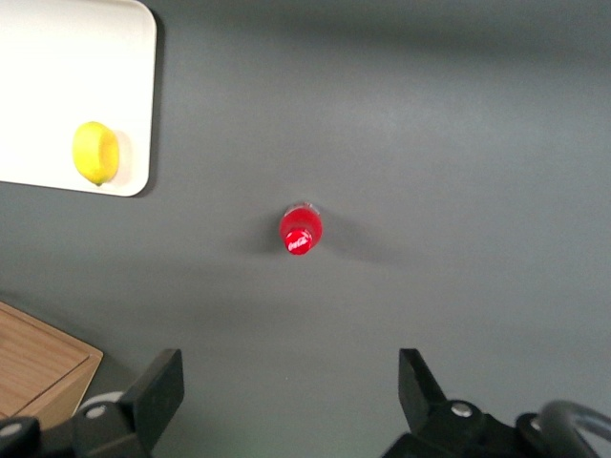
Prompt: Estimate the distance from the camera to the tray located at x=56, y=87.
(A) 183 cm
(B) 96 cm
(C) 51 cm
Response: (C)

Prompt: What is the depth value of the coke bottle located at x=299, y=231?
(A) 38 cm
(B) 21 cm
Response: (A)

Prompt: Give the 3D distance separating point x=499, y=413 and point x=396, y=152.
(A) 23 cm
(B) 46 cm
Response: (B)

Prompt: Estimate the true distance between the tray located at x=56, y=87 and the coke bottle located at x=299, y=231.
(A) 24 cm
(B) 42 cm
Response: (B)

Prompt: Which of point x=499, y=413 and point x=400, y=379 is the camera farther from?
(A) point x=499, y=413
(B) point x=400, y=379
Response: (A)

